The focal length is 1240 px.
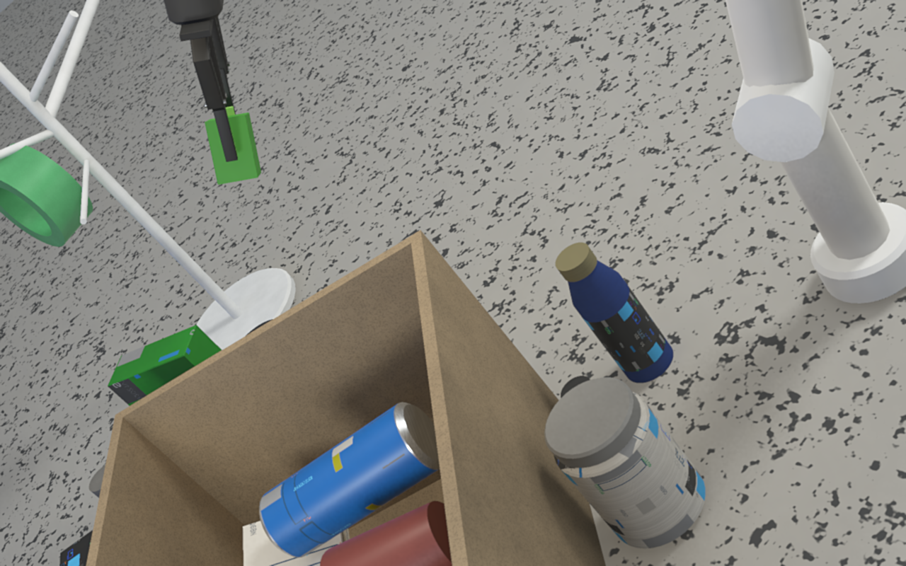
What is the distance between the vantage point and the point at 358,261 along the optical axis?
4.672 feet

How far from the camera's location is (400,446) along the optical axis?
2.719 ft

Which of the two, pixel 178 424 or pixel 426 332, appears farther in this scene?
pixel 178 424

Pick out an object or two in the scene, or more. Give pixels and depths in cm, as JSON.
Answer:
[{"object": "can", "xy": [350, 480], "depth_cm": 84.3}]

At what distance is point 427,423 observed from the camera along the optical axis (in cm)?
86.3

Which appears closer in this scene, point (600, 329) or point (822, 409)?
point (822, 409)

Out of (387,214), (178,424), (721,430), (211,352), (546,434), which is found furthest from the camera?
(387,214)

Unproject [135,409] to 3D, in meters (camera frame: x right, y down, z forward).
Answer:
(-0.255, 0.102, 0.995)

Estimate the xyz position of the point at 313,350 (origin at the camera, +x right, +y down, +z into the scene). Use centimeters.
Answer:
(-11.0, 5.3, 97.9)

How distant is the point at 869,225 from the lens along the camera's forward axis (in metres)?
0.908

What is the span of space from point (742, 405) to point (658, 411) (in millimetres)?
73

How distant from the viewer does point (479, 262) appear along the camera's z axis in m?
1.278

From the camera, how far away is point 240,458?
1036 mm

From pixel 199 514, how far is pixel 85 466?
484mm

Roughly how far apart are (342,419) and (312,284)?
0.445 meters

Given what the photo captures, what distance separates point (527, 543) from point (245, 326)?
0.736m

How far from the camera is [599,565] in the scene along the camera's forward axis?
0.890m

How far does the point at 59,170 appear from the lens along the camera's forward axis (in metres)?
1.289
